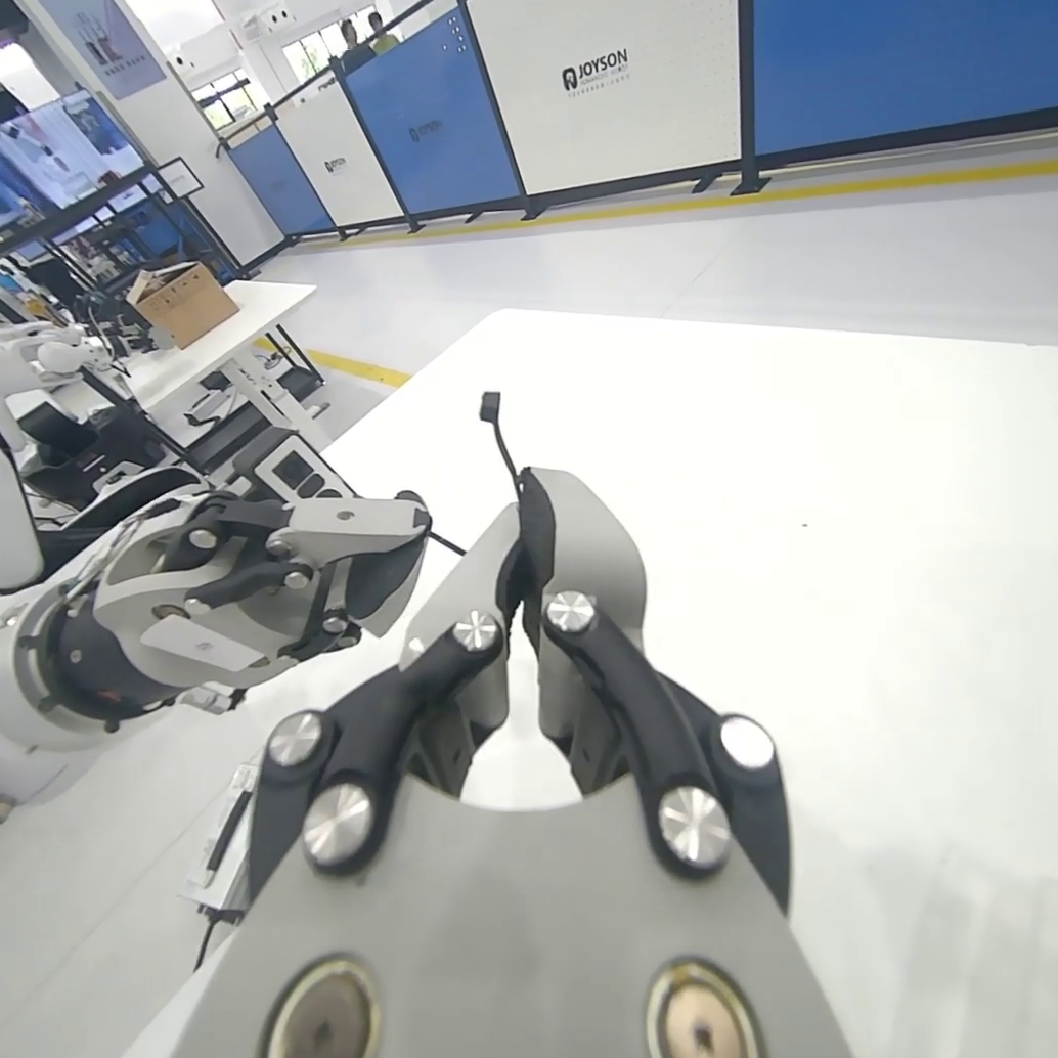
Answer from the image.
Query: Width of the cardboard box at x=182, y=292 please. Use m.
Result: 0.23 meters.
